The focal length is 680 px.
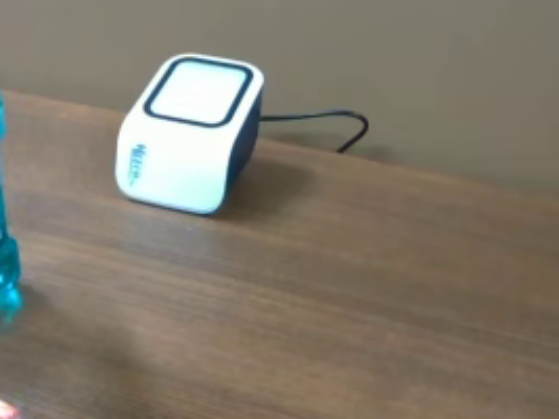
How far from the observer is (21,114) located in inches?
26.33

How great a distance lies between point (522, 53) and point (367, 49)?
13.7 centimetres

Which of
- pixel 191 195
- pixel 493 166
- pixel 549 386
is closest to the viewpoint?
pixel 549 386

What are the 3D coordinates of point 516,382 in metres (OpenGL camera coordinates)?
(0.135, -0.098, -0.390)

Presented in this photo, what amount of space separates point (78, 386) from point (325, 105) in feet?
1.243

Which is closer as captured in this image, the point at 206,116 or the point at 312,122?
the point at 206,116

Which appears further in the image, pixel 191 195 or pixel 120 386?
pixel 191 195

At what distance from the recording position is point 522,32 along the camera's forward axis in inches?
22.59

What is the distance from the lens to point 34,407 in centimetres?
34.6

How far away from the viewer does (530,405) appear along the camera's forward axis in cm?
37.6

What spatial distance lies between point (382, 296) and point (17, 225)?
0.857ft

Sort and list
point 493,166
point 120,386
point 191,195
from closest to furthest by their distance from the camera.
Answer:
point 120,386, point 191,195, point 493,166

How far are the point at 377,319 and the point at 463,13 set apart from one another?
0.983 ft

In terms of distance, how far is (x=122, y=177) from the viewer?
0.529 meters

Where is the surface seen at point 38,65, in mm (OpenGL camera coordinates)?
(-255, 153, -718)

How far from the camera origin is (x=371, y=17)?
604 mm

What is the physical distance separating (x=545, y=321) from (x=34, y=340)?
0.314 meters

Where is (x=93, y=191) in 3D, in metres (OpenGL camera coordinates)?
(-0.147, 0.015, -0.544)

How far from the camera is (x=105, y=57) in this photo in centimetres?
69.3

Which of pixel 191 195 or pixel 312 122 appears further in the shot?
pixel 312 122

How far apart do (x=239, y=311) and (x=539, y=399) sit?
7.07 inches

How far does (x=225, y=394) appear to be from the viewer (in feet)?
1.193

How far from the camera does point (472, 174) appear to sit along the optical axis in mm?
640
